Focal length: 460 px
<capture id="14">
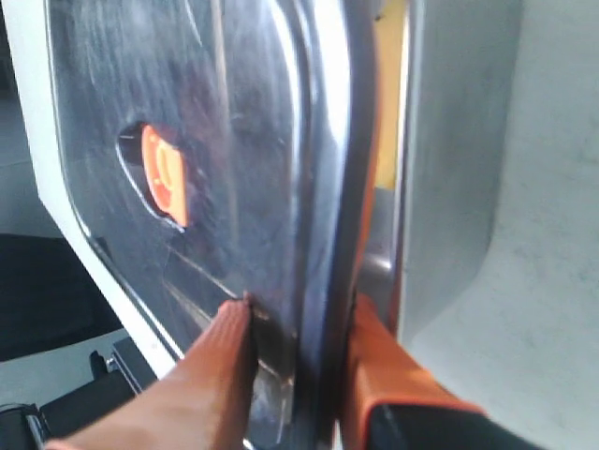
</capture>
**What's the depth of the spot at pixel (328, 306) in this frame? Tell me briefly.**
3.3 inches, roughly.

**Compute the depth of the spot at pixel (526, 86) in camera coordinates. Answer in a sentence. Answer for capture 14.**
The spot at pixel (526, 86) sits about 4.8 inches away.

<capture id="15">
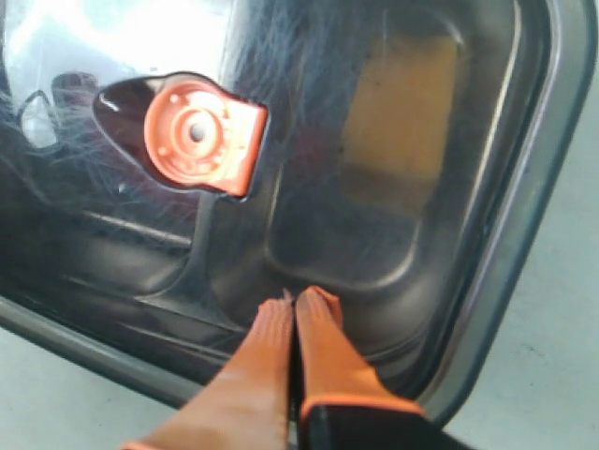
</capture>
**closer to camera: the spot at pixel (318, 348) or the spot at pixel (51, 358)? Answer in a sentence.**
That's the spot at pixel (318, 348).

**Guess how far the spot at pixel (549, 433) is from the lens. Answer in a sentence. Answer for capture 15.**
It's roughly 7.2 inches from the lens.

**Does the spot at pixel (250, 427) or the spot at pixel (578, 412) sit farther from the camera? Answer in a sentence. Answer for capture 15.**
The farther one is the spot at pixel (578, 412).

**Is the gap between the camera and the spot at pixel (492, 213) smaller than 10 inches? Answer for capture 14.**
yes

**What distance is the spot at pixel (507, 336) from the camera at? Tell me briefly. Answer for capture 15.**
Depth: 7.2 inches.

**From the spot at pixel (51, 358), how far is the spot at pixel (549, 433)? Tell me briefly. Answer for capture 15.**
Looks like 8.9 inches.

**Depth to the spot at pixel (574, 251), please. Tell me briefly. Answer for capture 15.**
Depth: 6.9 inches.

